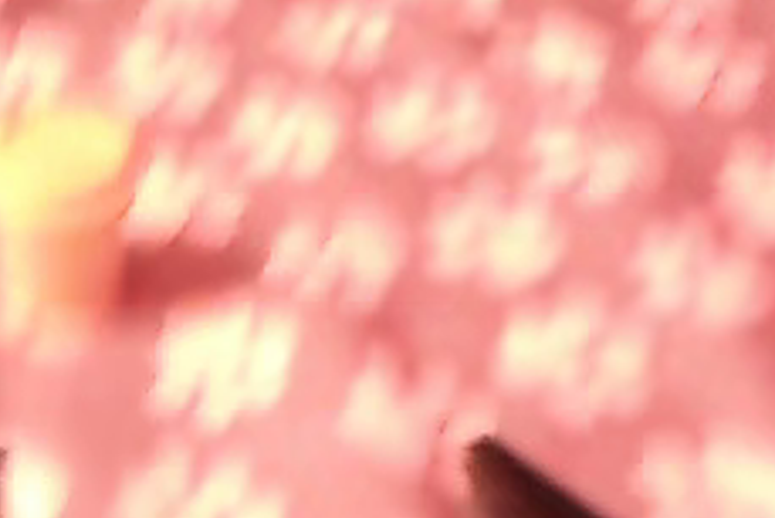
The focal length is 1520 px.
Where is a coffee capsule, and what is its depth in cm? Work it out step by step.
Position in the image: (52, 214)
Edges: (47, 103), (47, 333)
Size in pixels = 333 − 103 = 230 px
Physical size ≈ 5.0 cm
Depth = focal length × physical size ÷ size in pixels = 1520 × 5.0 ÷ 230 = 33.0 cm
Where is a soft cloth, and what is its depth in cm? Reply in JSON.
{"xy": [769, 279], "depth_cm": 34.9}
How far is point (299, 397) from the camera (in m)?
0.32
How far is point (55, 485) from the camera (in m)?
0.30
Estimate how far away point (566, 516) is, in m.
0.11
